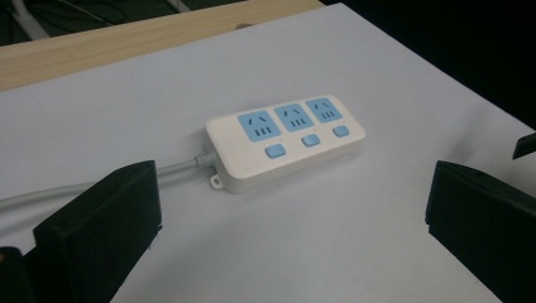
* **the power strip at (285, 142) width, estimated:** 7.4 cm
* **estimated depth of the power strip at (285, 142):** 26.4 cm
